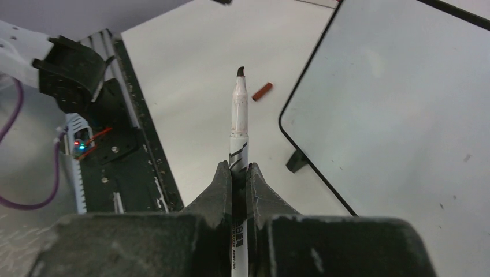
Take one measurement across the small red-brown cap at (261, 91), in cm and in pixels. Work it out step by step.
Actual size ≈ 4.5 cm
Edges: (253, 100), (271, 83)
Size in pixels = sqrt((271 - 253)^2 + (100 - 83)^2) = 25 px
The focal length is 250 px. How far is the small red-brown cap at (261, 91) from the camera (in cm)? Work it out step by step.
Depth = focal length * actual size / size in pixels = 250 * 4.5 / 25 = 45.0 cm
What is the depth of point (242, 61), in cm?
49.1
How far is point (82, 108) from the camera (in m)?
0.383
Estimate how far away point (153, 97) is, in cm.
48.2
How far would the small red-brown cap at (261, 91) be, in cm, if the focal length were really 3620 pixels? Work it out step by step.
Depth = focal length * actual size / size in pixels = 3620 * 4.5 / 25 = 651.6 cm
